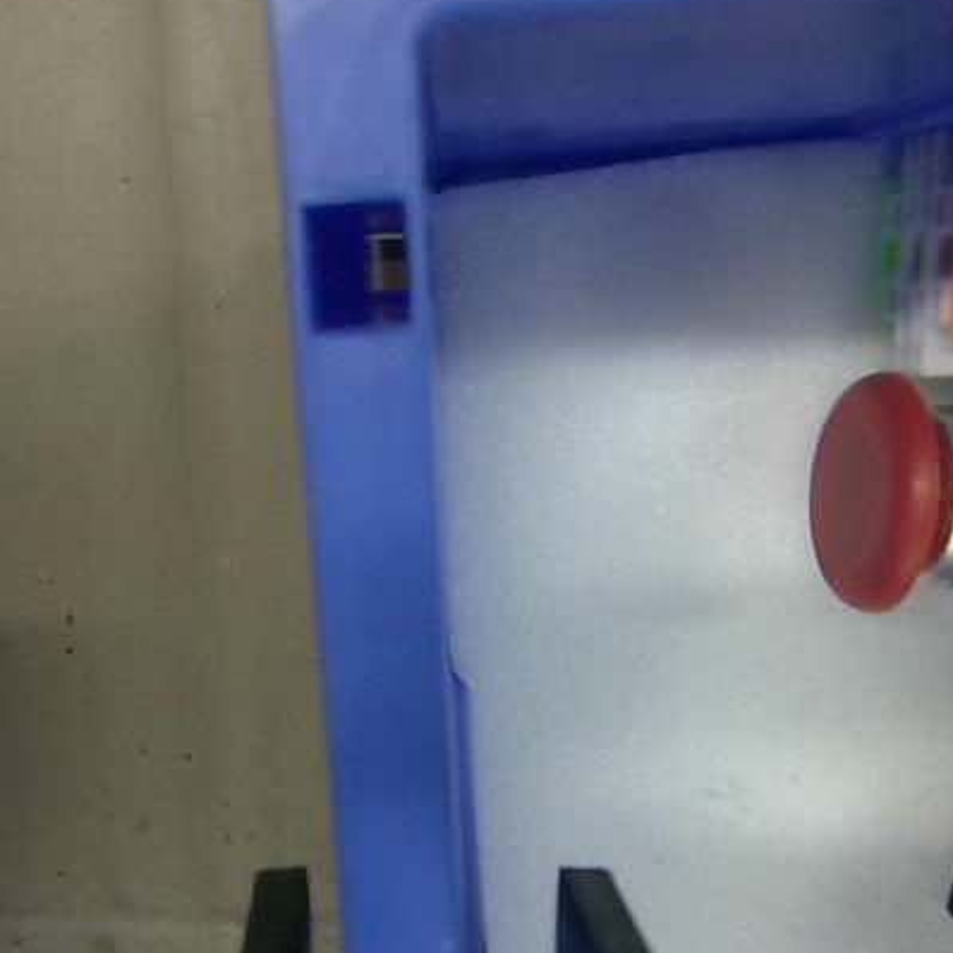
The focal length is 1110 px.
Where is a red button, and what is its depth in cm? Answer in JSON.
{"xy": [884, 489], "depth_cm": 20.4}
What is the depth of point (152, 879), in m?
0.268
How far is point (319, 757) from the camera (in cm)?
25.8
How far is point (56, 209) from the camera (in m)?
0.229
